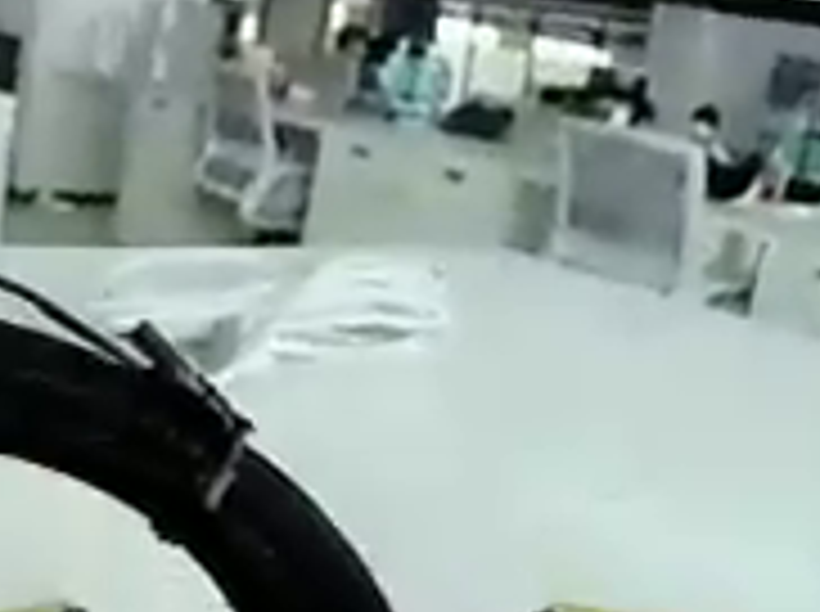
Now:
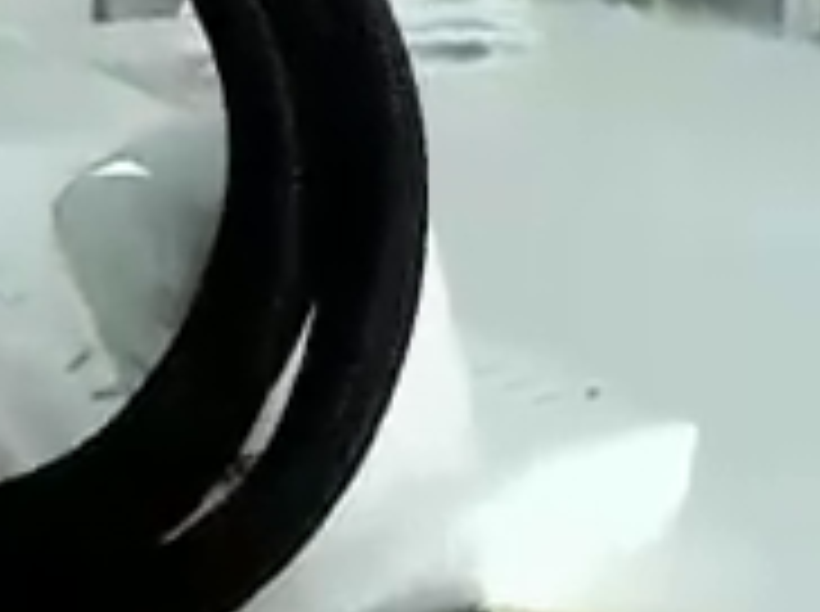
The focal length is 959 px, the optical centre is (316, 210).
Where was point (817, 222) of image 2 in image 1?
[712, 552]
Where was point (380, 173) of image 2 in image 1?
out of view
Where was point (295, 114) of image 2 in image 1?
out of view
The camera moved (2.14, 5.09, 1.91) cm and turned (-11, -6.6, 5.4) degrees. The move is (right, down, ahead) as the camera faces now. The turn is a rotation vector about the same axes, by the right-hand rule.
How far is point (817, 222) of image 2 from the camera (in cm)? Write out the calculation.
Same point in image 1: (712, 552)
Lens distortion: too large to triangulate
Estimated depth ≈ 33.2 cm
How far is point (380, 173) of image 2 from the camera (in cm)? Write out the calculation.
Same point in image 1: out of view, so can't triangulate
Estimated depth ≈ 8.2 cm
